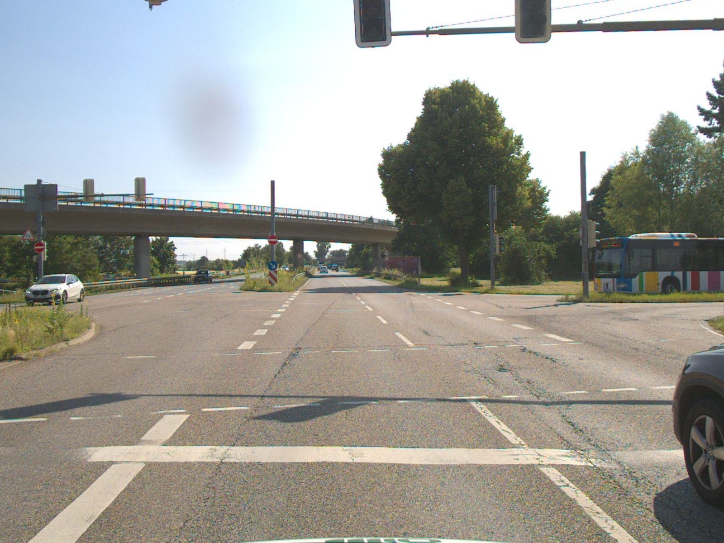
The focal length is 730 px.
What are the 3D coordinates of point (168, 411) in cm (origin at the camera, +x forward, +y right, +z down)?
(772, -206, 141)

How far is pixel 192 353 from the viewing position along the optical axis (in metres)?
12.9

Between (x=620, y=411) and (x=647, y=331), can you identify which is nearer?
(x=620, y=411)

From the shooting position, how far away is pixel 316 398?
8538mm

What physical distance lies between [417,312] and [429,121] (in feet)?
106

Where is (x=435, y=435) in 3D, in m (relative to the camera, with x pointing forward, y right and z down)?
(6.67, 0.66, 1.43)

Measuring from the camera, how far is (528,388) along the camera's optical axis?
31.0 feet

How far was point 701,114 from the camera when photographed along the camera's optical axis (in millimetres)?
64612

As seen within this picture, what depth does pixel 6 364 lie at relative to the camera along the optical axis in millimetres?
11389

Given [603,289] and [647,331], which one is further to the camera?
[603,289]

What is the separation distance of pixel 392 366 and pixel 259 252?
1334 inches

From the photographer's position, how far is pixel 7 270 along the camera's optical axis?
77681 millimetres

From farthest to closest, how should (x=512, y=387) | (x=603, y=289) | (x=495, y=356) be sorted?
1. (x=603, y=289)
2. (x=495, y=356)
3. (x=512, y=387)

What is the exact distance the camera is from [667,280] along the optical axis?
36094 millimetres

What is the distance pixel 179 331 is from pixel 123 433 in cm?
1073

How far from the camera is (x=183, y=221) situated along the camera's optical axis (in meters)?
76.0

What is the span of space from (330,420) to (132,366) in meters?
4.95

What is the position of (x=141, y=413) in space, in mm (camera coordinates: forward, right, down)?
(7668, -2331, 1430)

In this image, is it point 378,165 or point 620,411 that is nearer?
point 620,411

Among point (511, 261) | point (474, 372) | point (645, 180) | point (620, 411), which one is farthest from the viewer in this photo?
point (511, 261)

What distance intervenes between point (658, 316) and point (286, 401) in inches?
682

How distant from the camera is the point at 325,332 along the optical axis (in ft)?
56.7

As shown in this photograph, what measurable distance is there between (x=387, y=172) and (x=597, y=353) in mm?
43317
